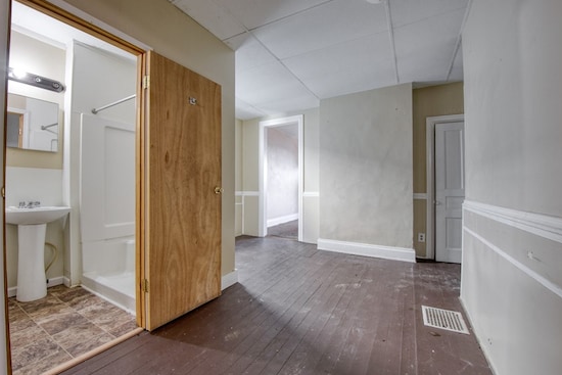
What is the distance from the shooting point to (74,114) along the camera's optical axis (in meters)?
2.40

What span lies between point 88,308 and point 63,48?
8.35ft

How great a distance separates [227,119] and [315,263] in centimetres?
209

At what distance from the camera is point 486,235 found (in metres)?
1.48

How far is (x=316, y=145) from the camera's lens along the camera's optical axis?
427cm

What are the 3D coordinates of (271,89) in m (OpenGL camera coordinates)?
(-0.14, 1.42, -3.50)

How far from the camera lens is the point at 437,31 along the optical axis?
2.14m

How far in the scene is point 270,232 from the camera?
538cm

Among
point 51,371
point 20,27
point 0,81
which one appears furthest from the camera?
point 20,27

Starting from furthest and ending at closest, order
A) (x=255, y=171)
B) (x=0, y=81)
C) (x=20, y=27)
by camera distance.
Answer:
(x=255, y=171), (x=20, y=27), (x=0, y=81)

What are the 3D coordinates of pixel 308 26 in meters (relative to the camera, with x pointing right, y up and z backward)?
(0.24, 1.40, -2.09)

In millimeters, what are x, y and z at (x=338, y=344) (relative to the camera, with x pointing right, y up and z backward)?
(367, -999, -1552)

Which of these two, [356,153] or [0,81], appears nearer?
[0,81]

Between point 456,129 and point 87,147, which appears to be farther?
point 456,129

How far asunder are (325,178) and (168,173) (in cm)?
258

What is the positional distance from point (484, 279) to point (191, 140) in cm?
224

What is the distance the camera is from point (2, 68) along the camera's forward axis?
110 centimetres

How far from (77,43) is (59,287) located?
2412 millimetres

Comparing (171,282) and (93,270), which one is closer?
(171,282)

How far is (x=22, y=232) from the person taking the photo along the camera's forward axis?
6.91 ft

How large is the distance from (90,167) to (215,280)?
172cm

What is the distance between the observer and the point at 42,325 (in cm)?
174

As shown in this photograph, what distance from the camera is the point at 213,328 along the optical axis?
67.7 inches
